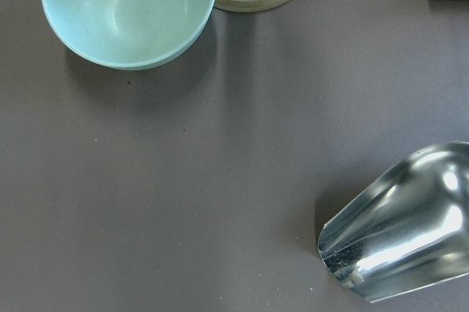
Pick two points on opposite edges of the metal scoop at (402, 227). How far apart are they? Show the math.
Actual span ≈ 9.8 cm
Opposite edges: (385, 172), (421, 289)
Span in pixels = sqrt((421 - 385)^2 + (289 - 172)^2) = 122 px
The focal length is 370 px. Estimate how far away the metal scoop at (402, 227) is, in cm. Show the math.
Depth = focal length * actual span / span in pixels = 370 * 9.8 / 122 = 29.7 cm
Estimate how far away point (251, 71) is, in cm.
33.1
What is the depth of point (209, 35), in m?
0.336
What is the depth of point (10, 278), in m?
0.326
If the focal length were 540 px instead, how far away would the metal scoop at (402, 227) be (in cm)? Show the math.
Depth = focal length * actual span / span in pixels = 540 * 9.8 / 122 = 43.4 cm
